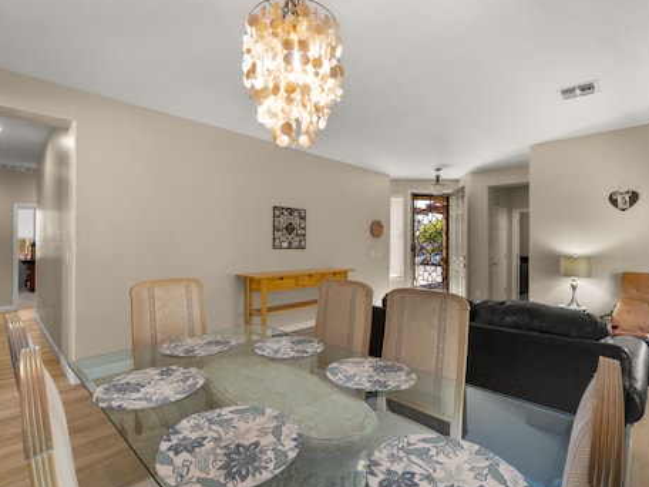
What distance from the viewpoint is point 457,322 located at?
1.69 m

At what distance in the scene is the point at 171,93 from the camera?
3.08 meters

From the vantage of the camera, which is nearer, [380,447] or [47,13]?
[380,447]

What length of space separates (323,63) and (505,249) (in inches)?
247

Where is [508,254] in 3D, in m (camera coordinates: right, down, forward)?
(3.51, 0.21, 6.75)

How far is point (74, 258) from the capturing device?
9.96 feet

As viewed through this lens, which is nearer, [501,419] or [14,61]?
[501,419]

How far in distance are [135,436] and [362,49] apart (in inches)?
94.4

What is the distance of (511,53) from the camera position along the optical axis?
2383 mm

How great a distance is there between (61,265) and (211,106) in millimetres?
2087

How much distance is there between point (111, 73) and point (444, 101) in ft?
8.96

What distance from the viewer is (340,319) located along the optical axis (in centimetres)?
217

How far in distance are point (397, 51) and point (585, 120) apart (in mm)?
2566

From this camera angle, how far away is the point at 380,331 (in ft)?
8.62

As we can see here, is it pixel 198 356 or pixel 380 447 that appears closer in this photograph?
pixel 380 447

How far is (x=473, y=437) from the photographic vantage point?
1.31 m

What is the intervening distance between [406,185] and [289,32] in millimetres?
5832

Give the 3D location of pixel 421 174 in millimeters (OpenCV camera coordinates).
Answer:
(1789, -1258, 6531)

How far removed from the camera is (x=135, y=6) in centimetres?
197

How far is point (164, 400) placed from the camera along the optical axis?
1293mm

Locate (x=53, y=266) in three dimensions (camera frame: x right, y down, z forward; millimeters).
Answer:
(-2984, 261, 3982)

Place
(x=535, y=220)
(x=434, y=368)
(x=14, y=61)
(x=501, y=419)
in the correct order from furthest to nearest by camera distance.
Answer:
1. (x=535, y=220)
2. (x=14, y=61)
3. (x=434, y=368)
4. (x=501, y=419)

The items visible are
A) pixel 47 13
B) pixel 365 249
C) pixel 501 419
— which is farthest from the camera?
pixel 365 249
